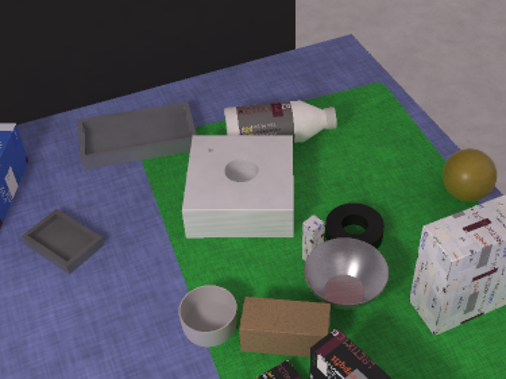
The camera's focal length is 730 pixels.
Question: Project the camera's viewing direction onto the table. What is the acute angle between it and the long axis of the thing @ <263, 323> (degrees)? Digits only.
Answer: 80

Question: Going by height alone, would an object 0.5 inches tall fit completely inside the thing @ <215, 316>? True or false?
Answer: True

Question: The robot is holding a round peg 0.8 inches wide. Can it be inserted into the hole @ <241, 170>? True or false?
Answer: True

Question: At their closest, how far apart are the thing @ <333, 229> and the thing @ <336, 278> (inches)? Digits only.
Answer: 0.5

